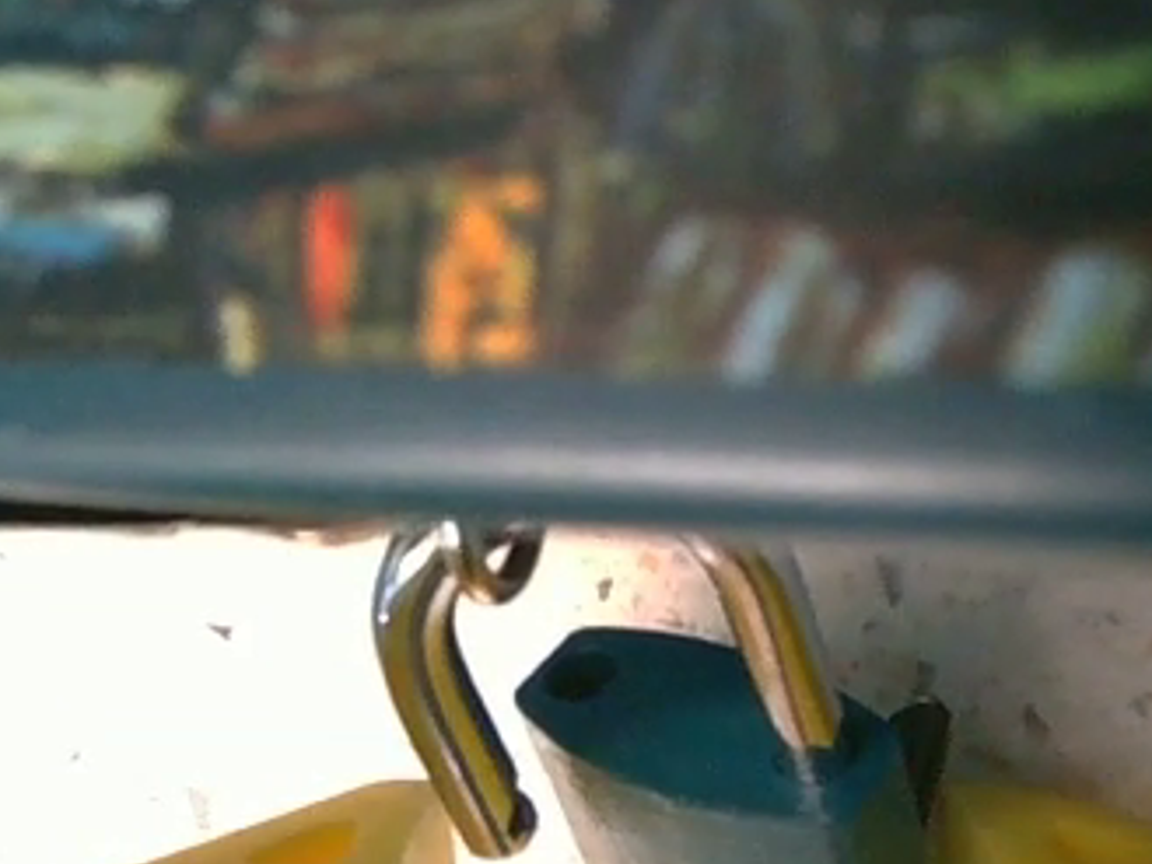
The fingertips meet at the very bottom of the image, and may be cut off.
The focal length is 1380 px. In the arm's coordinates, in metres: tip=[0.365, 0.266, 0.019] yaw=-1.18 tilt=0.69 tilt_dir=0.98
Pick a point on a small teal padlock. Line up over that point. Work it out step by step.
Small teal padlock: pixel (740, 834)
Where the gripper would land: (690, 848)
Error right in the picture ~ 0.010 m
Error up in the picture ~ 0.006 m
Picture right, in the arm's axes = (cos(yaw), sin(yaw)) = (cos(-1.18), sin(-1.18)) = (0.381, -0.925)
Picture up, in the arm's axes = (-sin(yaw), cos(yaw)) = (0.925, 0.381)
Move = error right * picture right + error up * picture up = 0.010 * (0.381, -0.925) + 0.006 * (0.925, 0.381) = (0.009, -0.007) m
New position = tip + move = (0.365, 0.266) + (0.009, -0.007) = (0.374, 0.259) m
Distance to move = sqrt(0.009**2 + (-0.007)**2) = 0.011 m
Lined up to begin with (within 0.02 m)? 0.011 < 0.02, so yes
